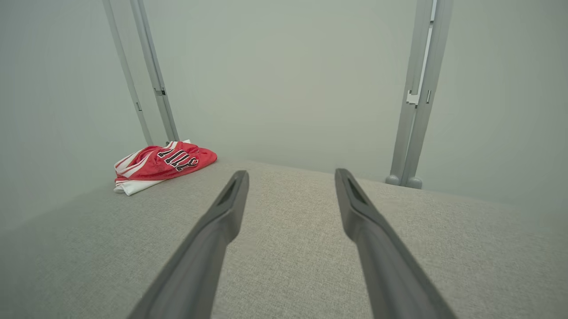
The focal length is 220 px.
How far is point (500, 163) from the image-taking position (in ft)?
1.81

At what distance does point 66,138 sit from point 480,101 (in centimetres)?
120.5

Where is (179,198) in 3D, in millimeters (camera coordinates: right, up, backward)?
(-188, -72, -397)

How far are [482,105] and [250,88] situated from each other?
2.236 feet

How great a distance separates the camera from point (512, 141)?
524 millimetres

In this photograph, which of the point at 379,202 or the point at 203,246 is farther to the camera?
the point at 379,202

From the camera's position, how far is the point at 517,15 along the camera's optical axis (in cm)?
43.4

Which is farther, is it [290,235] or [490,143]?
[490,143]

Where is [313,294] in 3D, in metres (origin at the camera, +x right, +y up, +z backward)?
(0.031, -0.138, -0.221)

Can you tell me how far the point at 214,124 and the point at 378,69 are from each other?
656 millimetres

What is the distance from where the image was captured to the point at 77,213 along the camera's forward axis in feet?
1.26

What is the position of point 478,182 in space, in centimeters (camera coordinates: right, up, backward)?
(55.2, -6.7, -59.6)

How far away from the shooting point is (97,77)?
74.6 cm

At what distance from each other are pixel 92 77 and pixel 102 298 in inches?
31.58

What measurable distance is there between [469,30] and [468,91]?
0.14m

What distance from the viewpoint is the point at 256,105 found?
807 mm

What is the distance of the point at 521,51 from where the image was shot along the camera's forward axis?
45.3cm

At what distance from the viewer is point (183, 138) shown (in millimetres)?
1058

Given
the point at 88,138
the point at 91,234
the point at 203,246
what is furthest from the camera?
the point at 88,138

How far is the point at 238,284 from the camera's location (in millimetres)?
236

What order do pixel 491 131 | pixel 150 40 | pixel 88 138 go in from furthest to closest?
pixel 150 40
pixel 88 138
pixel 491 131

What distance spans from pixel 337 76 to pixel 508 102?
423 millimetres

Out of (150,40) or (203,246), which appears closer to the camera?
(203,246)
